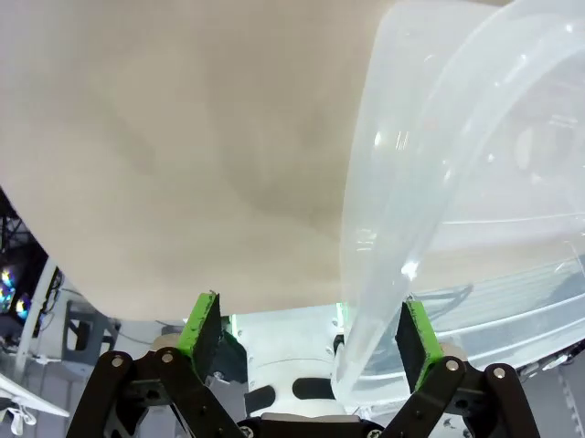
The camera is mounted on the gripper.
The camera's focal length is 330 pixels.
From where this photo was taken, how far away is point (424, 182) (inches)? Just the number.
7.4
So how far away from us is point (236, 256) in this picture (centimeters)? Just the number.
22.1
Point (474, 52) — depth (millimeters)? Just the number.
128
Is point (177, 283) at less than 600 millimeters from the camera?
Yes.
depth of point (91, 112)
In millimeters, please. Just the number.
134
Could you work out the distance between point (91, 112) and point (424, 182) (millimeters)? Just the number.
186
